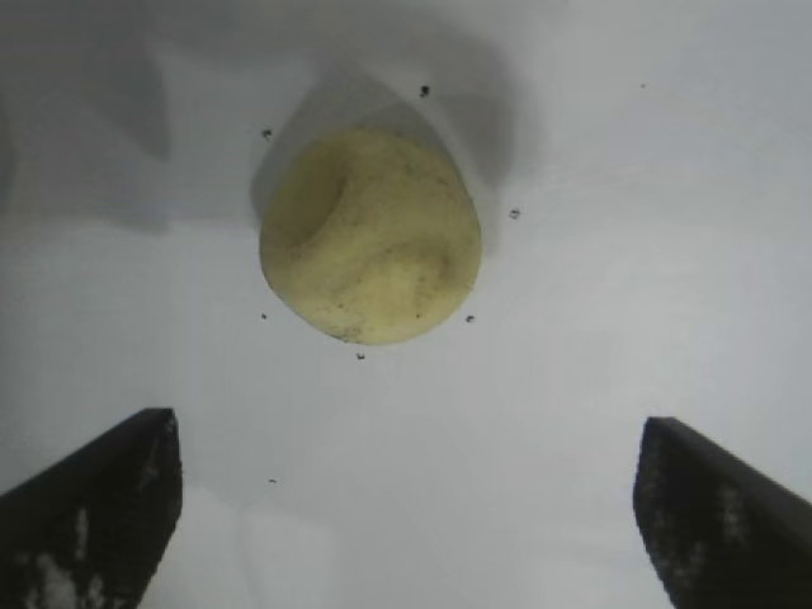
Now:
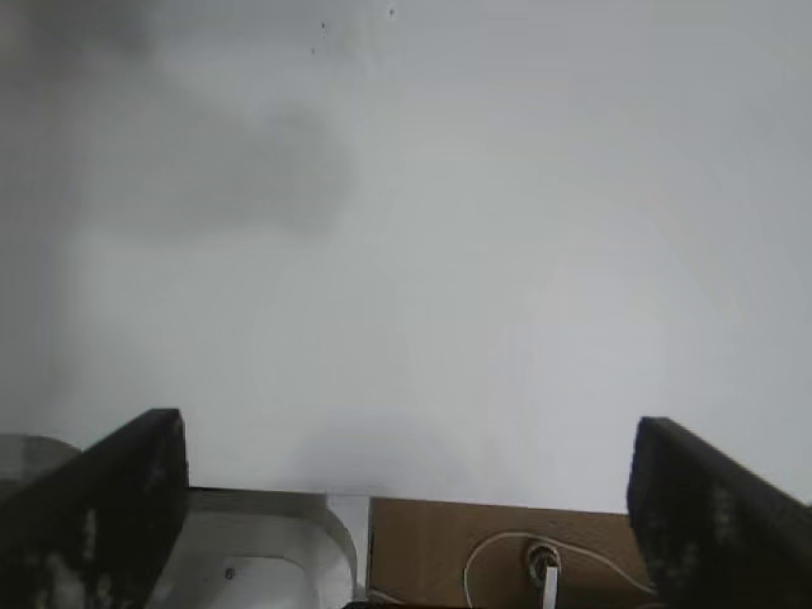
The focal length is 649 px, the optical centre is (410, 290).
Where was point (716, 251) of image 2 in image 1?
out of view
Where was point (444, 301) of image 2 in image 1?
out of view
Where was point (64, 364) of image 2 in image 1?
out of view
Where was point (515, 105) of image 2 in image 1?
hidden
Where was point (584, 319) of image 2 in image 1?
out of view
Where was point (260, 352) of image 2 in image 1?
out of view
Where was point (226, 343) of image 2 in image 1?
out of view
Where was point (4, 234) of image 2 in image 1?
out of view
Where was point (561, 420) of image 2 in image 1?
out of view
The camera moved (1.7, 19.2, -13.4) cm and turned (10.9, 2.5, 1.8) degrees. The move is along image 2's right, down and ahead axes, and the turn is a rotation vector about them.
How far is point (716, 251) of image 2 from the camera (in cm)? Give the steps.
Same point in image 1: out of view, so can't triangulate
Depth: about 32.9 cm
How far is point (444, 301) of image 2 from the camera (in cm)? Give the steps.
Same point in image 1: out of view, so can't triangulate
Depth: about 33.2 cm
